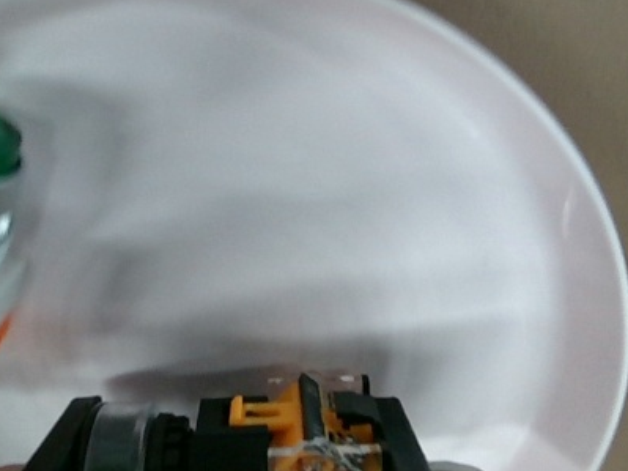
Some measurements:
distance from the spot at 14,396 to the pink plate near 369,164	111 millimetres
range the spot at 506,433 to the spot at 254,77	111 millimetres
the pink plate near 369,164 range from camera	135 millimetres
the spot at 460,281 observed depth	148 millimetres
the spot at 254,77 compared to the spot at 506,433, nearer	The spot at 254,77
the spot at 325,330 z distance from camera	153 millimetres
estimated depth of the spot at 609,233	131 millimetres
